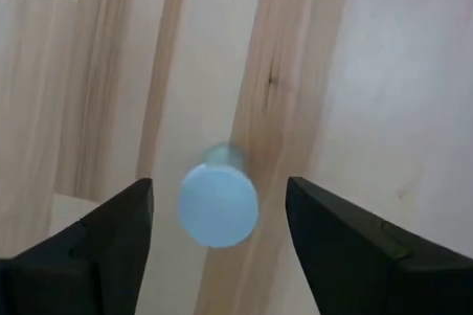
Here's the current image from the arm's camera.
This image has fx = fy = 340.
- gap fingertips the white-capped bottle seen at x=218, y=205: 0.2 inches
